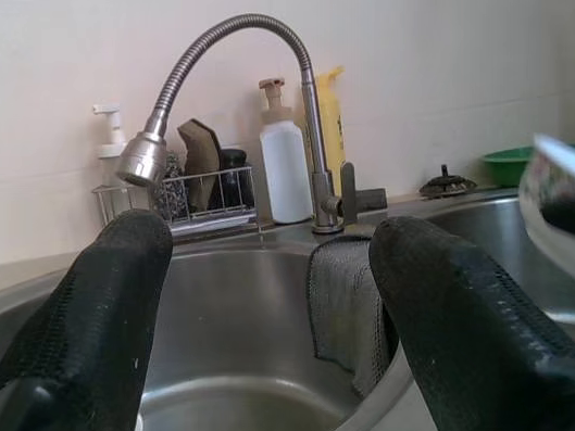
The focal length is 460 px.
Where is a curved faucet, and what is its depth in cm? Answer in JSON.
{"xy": [144, 157], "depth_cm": 37.2}
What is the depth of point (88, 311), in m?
0.062
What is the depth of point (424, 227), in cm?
9.2
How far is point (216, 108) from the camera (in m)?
0.612
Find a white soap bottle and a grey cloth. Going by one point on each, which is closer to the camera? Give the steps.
White soap bottle: pixel (280, 136), depth ≈ 57.7 cm
Grey cloth: pixel (348, 320), depth ≈ 40.9 cm
Depths: 40.9 < 57.7
Closer to the camera: grey cloth
